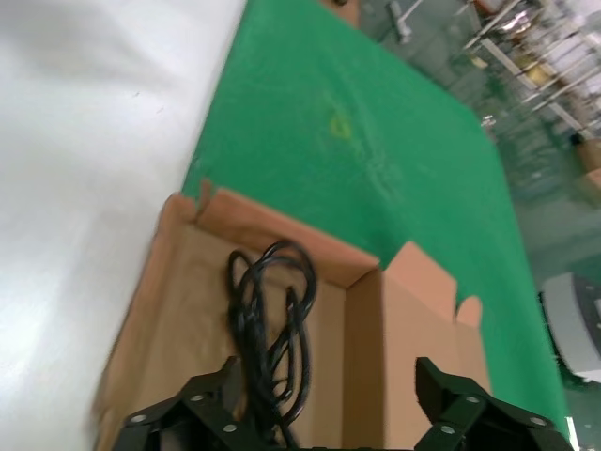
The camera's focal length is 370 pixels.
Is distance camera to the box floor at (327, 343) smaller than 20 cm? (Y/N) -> N.
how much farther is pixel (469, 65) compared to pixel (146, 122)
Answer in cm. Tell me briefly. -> About 328.8 cm.
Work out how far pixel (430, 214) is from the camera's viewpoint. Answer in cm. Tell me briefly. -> 54.1 cm from the camera.
